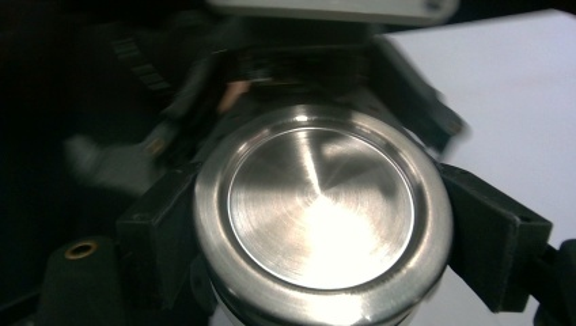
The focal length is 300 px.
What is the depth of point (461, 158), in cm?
29.2
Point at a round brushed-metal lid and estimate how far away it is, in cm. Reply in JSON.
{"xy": [322, 215], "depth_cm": 7.6}
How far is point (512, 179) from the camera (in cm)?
27.0
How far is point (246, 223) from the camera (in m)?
0.074
